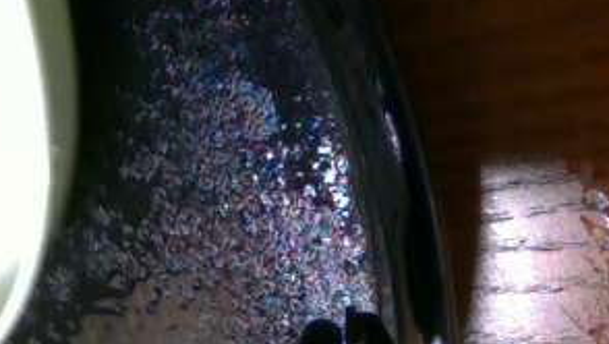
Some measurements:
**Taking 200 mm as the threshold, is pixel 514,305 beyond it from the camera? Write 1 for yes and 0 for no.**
0

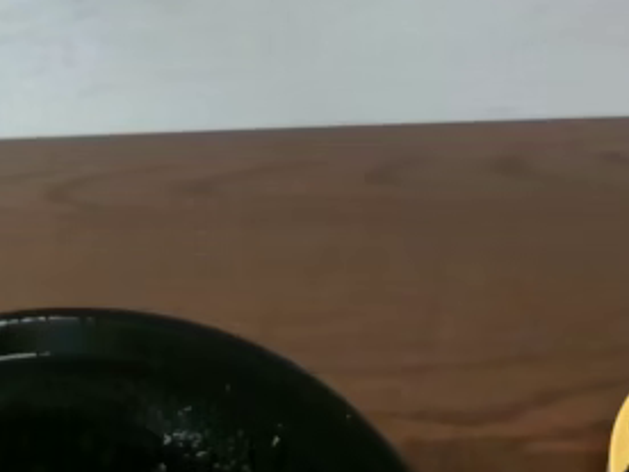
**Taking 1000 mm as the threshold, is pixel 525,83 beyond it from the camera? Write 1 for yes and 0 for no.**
0

